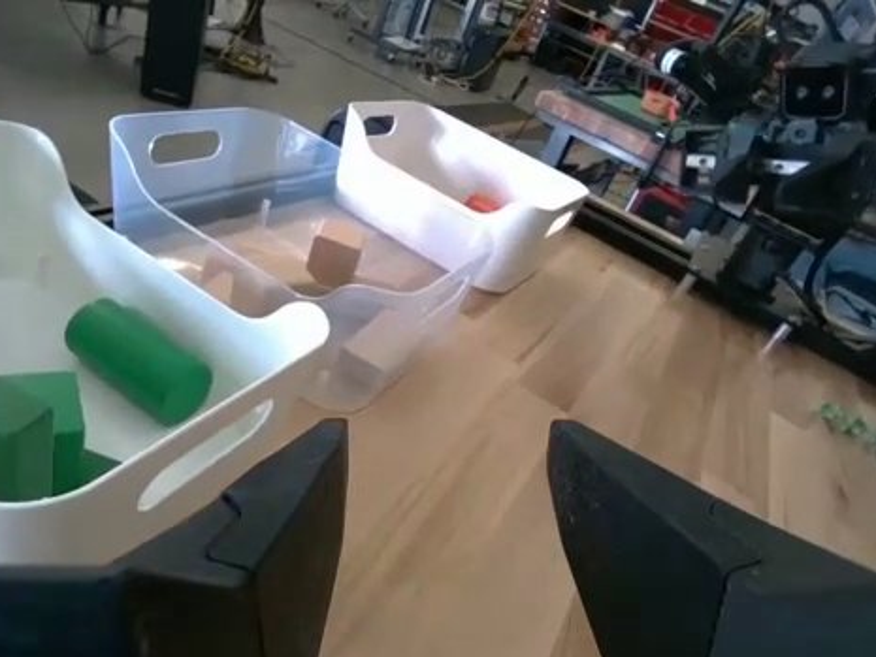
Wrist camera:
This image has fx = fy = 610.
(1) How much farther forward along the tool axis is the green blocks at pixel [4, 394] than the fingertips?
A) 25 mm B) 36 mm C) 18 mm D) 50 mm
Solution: D) 50 mm
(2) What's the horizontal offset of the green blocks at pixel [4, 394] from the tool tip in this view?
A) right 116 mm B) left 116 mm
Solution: B) left 116 mm
